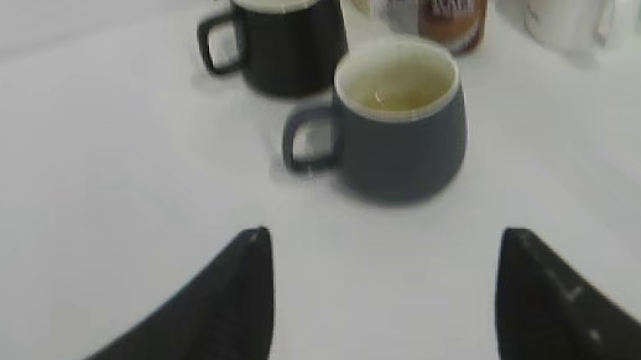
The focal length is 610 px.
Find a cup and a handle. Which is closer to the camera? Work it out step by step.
Cup: pixel (399, 157), depth ~ 36.3 cm
Handle: pixel (207, 25), depth ~ 44.9 cm
Depths: 36.3 < 44.9
Answer: cup
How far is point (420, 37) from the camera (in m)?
0.52
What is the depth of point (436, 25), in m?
0.49
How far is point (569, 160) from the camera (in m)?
0.42
